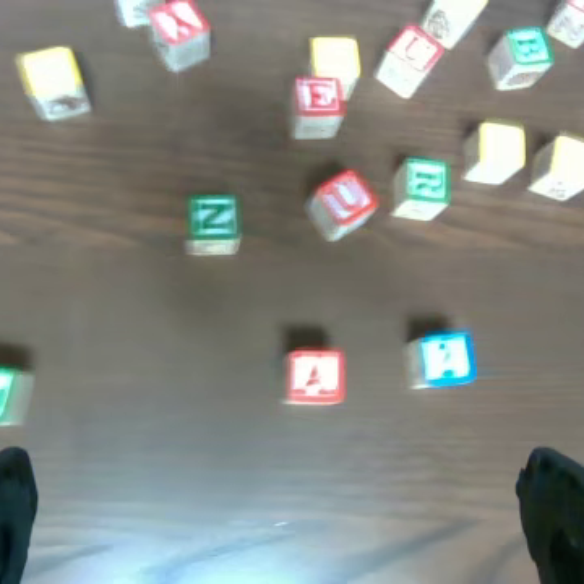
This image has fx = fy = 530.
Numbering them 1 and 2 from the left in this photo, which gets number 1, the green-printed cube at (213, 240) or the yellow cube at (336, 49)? the green-printed cube
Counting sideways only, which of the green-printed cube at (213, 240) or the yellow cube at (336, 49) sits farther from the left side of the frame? the yellow cube
